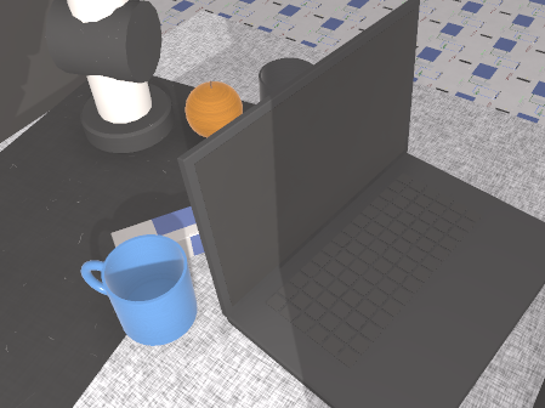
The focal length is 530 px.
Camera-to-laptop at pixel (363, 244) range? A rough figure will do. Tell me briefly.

About 24 inches.

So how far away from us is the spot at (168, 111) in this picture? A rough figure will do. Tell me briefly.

That's 30 inches.

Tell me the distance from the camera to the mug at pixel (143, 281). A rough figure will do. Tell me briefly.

It's roughly 23 inches from the lens.

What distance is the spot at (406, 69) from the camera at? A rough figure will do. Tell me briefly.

I'd say 25 inches.

